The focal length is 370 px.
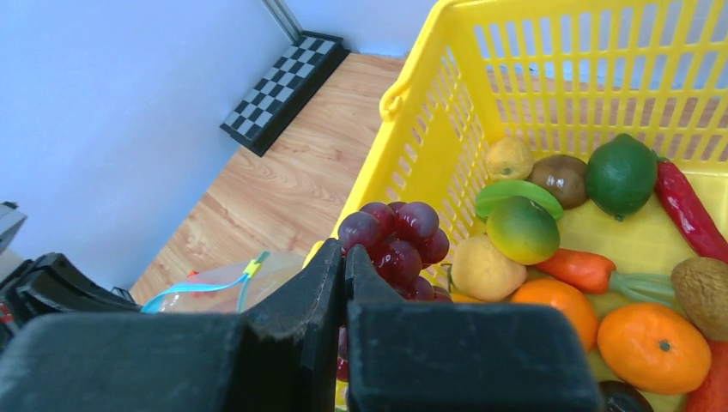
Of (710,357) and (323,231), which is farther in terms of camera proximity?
(323,231)

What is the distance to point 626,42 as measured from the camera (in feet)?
1.068

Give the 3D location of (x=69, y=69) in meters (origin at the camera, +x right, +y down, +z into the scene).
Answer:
(-0.506, -0.234, 0.635)

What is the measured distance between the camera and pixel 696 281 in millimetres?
301

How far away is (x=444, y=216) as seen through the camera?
16.33 inches

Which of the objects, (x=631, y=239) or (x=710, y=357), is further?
(x=631, y=239)

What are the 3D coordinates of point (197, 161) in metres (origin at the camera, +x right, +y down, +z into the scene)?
(-0.380, -0.098, 0.853)

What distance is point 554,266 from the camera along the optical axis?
0.392m

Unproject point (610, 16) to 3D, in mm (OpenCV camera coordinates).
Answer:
(210, -157, 306)

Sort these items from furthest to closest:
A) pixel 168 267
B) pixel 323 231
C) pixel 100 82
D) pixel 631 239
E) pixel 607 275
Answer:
1. pixel 168 267
2. pixel 100 82
3. pixel 323 231
4. pixel 631 239
5. pixel 607 275

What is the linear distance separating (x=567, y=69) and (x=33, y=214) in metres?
0.878

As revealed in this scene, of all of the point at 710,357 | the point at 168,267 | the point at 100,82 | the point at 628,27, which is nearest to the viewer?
the point at 710,357

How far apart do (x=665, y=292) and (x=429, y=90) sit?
284 mm

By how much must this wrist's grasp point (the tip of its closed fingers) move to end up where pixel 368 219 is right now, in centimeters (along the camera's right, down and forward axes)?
(1.0, -1.1, 1.1)

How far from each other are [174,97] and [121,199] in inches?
9.49

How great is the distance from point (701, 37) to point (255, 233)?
64.2 centimetres

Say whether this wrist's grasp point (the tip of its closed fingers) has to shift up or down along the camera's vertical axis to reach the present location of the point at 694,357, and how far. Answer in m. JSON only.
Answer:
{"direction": "down", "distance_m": 0.102}

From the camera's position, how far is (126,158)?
29.35 inches

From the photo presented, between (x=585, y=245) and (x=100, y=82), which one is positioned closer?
(x=585, y=245)

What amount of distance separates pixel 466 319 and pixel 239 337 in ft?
0.076

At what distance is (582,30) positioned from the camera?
13.55 inches

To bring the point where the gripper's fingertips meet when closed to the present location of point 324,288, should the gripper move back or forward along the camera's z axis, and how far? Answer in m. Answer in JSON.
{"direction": "back", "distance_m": 0.055}

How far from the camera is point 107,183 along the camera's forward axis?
0.735m

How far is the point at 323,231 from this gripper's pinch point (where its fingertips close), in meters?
0.471

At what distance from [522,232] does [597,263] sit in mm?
87

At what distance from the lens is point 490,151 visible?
467mm

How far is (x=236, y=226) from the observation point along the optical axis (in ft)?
2.377
